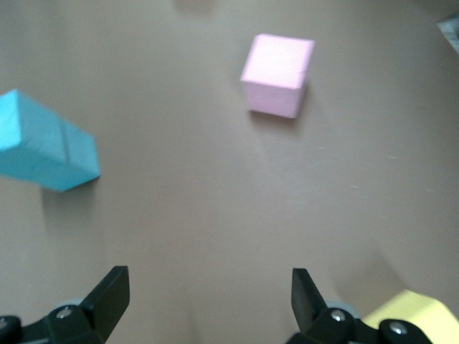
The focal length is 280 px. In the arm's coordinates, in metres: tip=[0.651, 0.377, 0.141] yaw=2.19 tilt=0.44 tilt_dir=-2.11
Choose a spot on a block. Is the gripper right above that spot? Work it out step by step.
Block: at (46, 152)
Spot straight below the gripper: (245, 265)
Gap right in the image ≈ -0.197 m
Gap up in the image ≈ 0.117 m
Image right, in the arm's axes = (cos(yaw), sin(yaw)) = (cos(2.19), sin(2.19)) = (-0.580, 0.814)
Image up, in the arm's axes = (-sin(yaw), cos(yaw)) = (-0.814, -0.580)
Move = gap right × image right + gap up × image up = -0.197 × (-0.580, 0.814) + 0.117 × (-0.814, -0.580) = (0.019, -0.228) m
Goal = tip + move = (0.651, 0.377) + (0.019, -0.228) = (0.670, 0.149) m
Distance to move = √(0.019² + (-0.228)²) = 0.229 m
Lined up (within 0.02 m)? 0.229 ≥ 0.02, so no
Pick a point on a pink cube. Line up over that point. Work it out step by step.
Pink cube: at (273, 78)
Spot straight below the gripper: (245, 265)
Gap right in the image ≈ 0.043 m
Gap up in the image ≈ 0.188 m
Image right, in the arm's axes = (cos(yaw), sin(yaw)) = (cos(2.19), sin(2.19)) = (-0.580, 0.814)
Image up, in the arm's axes = (-sin(yaw), cos(yaw)) = (-0.814, -0.580)
Move = gap right × image right + gap up × image up = 0.043 × (-0.580, 0.814) + 0.188 × (-0.814, -0.580) = (-0.178, -0.074) m
Goal = tip + move = (0.651, 0.377) + (-0.178, -0.074) = (0.473, 0.303) m
Distance to move = √((-0.178)² + (-0.074)²) = 0.193 m
Lined up already (within 0.02 m)? 0.193 ≥ 0.02, so no
